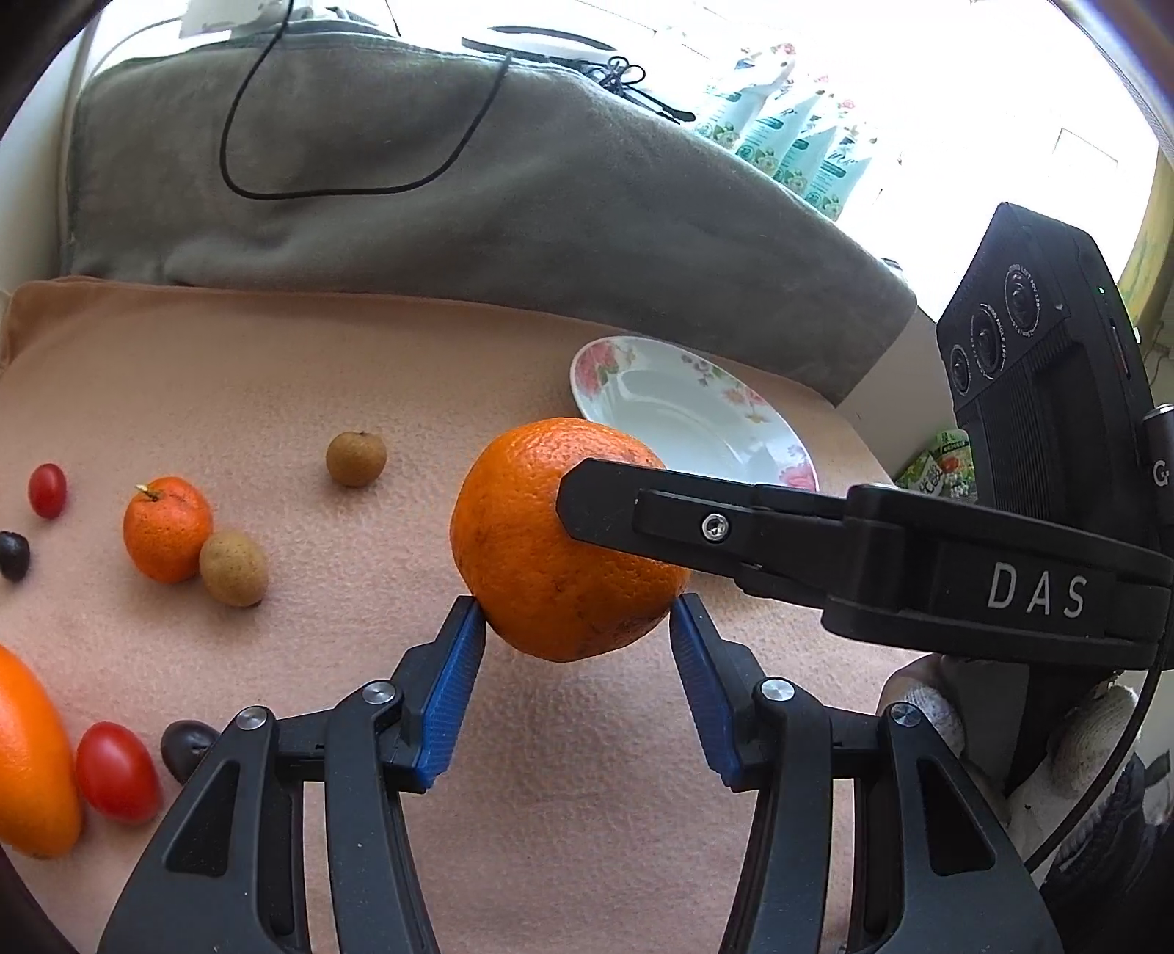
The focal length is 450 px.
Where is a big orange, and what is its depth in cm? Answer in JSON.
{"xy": [560, 597], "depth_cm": 10.4}
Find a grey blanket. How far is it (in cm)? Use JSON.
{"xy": [580, 207], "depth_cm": 25.3}
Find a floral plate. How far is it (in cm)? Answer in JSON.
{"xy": [698, 419], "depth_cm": 31.7}
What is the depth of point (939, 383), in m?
0.528
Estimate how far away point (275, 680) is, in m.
0.117
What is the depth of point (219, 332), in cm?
20.5
